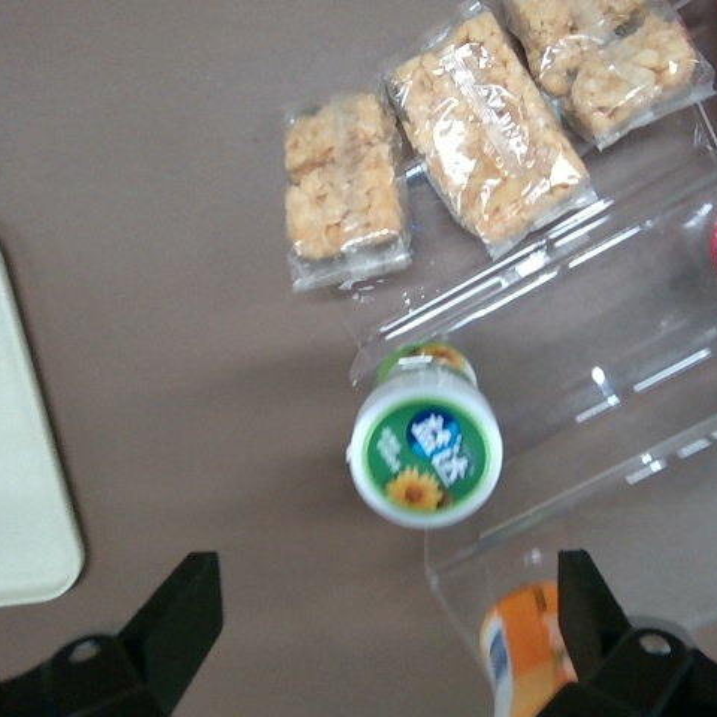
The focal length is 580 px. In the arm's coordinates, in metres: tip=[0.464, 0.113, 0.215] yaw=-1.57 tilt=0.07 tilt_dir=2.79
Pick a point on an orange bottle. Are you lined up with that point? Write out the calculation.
Orange bottle: at (529, 647)
Going straight down, the gripper lands at: (407, 481)
Error right in the picture ≈ 0.043 m
Error up in the picture ≈ -0.062 m
Picture right, in the arm's axes = (cos(yaw), sin(yaw)) = (cos(-1.57), sin(-1.57)) = (0.001, -1.000)
Picture up, in the arm's axes = (-sin(yaw), cos(yaw)) = (1.000, 0.001)
Move = error right × picture right + error up × picture up = 0.043 × (0.001, -1.000) + (-0.062) × (1.000, 0.001) = (-0.062, -0.043) m
Goal = tip + move = (0.464, 0.113) + (-0.062, -0.043) = (0.402, 0.070) m
Length of the move = √((-0.062)² + (-0.043)²) = 0.075 m
Lined up (within 0.02 m)? 0.075 ≥ 0.02, so no
